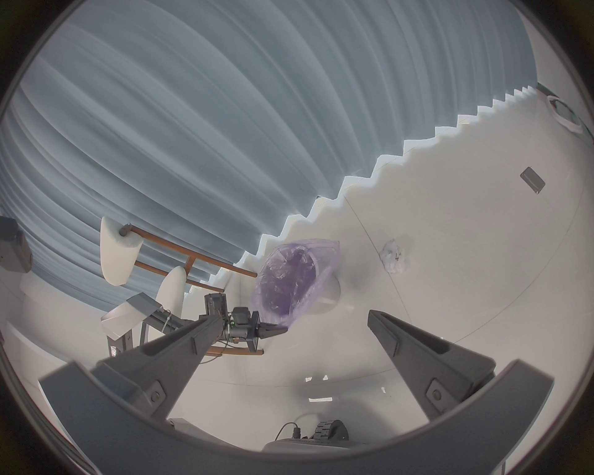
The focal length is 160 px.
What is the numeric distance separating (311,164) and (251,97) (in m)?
0.321

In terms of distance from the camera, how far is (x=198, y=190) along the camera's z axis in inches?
25.97

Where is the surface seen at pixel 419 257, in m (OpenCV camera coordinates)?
(0.425, 0.065, 0.466)

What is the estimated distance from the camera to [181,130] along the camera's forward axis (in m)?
0.454

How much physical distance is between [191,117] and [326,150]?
53.3 cm

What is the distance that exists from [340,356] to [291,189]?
2.308 feet

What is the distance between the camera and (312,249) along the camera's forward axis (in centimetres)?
46.0

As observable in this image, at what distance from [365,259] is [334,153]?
1.537 feet

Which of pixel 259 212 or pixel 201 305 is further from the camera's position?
pixel 201 305

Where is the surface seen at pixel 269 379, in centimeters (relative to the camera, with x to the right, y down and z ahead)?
(-12.1, 63.5, 57.1)

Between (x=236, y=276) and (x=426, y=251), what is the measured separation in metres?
1.034

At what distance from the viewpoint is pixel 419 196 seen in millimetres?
530

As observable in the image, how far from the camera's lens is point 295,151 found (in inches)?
22.30

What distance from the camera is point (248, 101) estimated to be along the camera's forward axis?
0.405 meters

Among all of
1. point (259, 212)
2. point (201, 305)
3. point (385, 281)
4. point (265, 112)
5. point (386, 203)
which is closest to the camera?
point (265, 112)

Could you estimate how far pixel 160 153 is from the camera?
1.401ft

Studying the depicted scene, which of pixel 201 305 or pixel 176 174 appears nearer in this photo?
pixel 176 174

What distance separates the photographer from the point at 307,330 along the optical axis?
1.943 feet

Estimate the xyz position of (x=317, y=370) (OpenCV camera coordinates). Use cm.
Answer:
(8.0, 49.9, 49.3)

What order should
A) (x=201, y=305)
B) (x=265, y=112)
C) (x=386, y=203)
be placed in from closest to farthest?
(x=265, y=112)
(x=386, y=203)
(x=201, y=305)

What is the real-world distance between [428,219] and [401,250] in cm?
19.0

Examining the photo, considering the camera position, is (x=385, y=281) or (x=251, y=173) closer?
(x=385, y=281)

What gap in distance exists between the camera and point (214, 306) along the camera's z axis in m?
0.354
